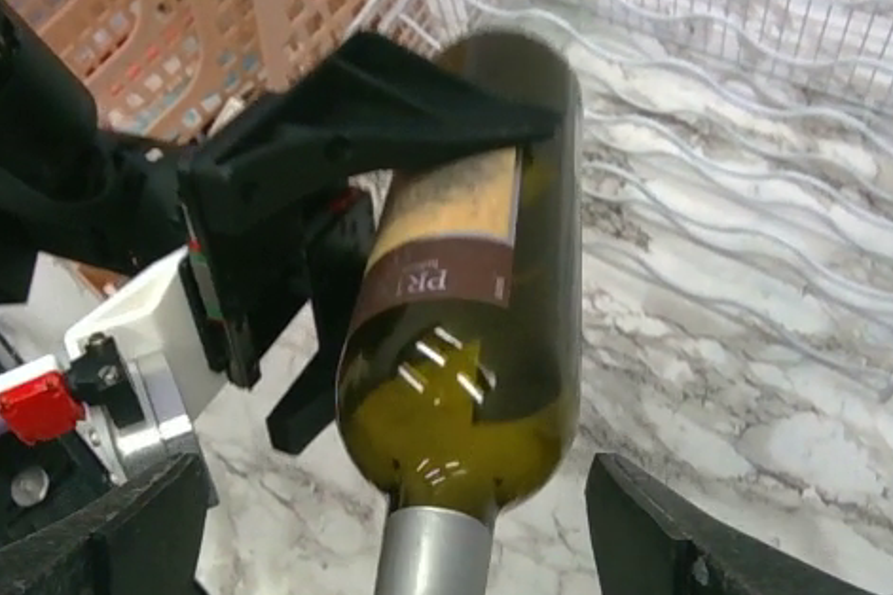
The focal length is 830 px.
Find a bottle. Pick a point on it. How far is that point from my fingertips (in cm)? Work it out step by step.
Where the fingertips would meet: pixel (400, 468), depth ≈ 14.9 cm
Bottle: pixel (461, 357), depth ≈ 22.3 cm
Forward = object depth - fingertip depth = 22.3 - 14.9 = 7.4 cm
Right of the fingertips ≈ 1.4 cm
Down from the fingertips ≈ -2.1 cm
Total distance = √(forward² + right² + down²) = √(7.4² + 1.4² + (-2.1)²) = 7.8 cm
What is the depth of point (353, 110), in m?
0.273
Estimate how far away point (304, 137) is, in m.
0.247
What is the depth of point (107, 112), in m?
0.641
